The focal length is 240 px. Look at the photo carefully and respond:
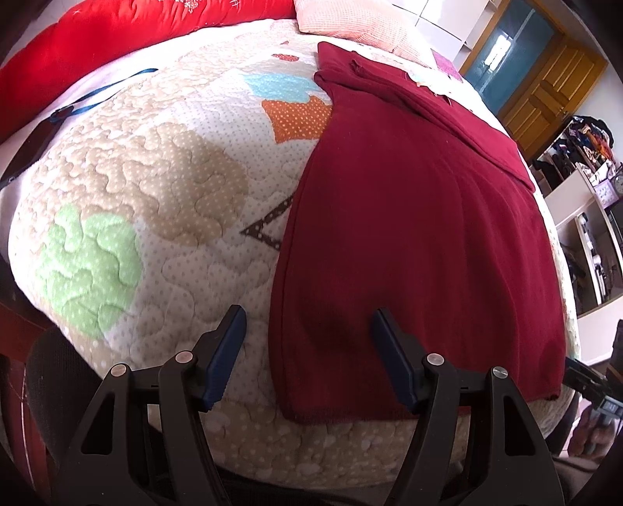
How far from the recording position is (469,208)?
0.184 meters

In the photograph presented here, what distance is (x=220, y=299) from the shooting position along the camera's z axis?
0.115 m

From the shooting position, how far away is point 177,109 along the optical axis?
16.1 cm

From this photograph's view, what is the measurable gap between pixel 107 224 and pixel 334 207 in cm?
14.0

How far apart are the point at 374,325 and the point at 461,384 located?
2.09 inches

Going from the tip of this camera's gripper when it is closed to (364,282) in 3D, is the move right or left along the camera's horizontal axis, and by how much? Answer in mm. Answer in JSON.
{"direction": "right", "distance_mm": 31}

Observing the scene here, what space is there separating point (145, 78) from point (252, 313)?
301 millimetres

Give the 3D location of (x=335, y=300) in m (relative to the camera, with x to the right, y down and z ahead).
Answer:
(0.014, 0.024, 0.122)

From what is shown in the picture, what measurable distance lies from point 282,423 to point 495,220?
0.258 m

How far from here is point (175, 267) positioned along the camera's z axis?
11.2 cm

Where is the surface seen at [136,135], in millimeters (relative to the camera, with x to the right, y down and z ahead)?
(-134, -93, 135)

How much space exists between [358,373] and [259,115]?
20.4 cm

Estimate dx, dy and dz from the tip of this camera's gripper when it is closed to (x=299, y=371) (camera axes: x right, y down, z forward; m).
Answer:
(-0.004, 0.021, -0.026)

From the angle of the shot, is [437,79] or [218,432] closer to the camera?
[218,432]

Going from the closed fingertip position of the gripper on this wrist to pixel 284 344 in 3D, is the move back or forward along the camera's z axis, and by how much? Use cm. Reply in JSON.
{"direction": "back", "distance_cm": 2.1}

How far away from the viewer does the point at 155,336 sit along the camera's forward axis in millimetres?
95

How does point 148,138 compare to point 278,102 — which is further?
point 278,102

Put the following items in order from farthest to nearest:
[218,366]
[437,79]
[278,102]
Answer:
[437,79] → [278,102] → [218,366]

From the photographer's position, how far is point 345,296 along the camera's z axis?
0.407ft

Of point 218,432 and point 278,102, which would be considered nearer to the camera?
point 218,432

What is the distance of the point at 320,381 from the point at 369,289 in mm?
56

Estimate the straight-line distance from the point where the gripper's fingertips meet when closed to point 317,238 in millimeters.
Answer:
44

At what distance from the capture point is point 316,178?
152 millimetres

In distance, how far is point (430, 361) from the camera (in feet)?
0.231

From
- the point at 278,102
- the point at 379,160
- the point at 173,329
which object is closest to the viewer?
the point at 173,329

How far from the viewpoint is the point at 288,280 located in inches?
4.81

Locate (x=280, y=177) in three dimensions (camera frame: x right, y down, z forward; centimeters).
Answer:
(-1.9, -5.2, 15.4)
